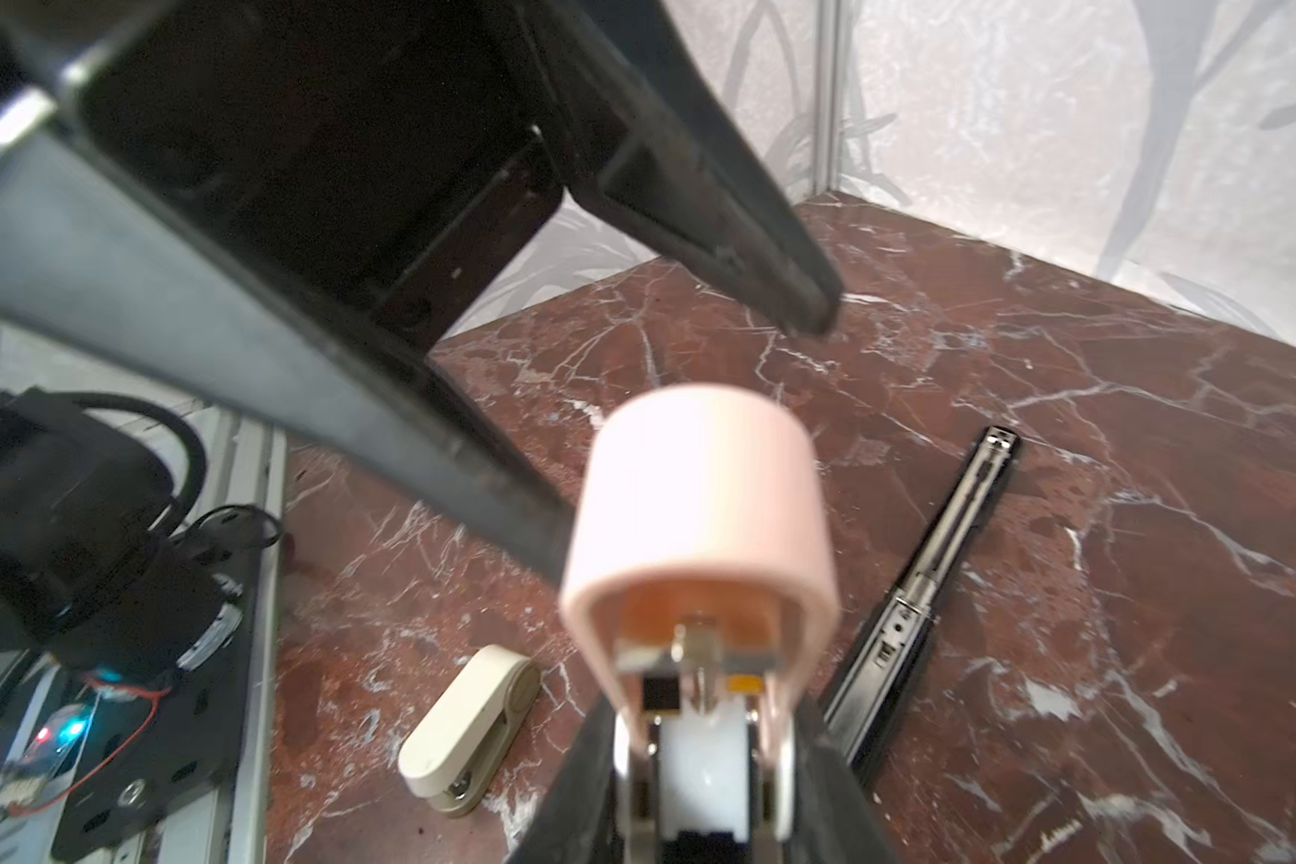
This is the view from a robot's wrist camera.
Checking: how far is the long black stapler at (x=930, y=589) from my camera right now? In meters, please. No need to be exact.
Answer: 0.25 meters
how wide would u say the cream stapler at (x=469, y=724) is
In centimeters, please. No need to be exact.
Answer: 4 centimeters
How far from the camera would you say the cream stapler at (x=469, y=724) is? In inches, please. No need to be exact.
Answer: 9 inches
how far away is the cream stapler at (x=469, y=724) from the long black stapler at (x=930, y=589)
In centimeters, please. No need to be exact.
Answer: 22 centimeters
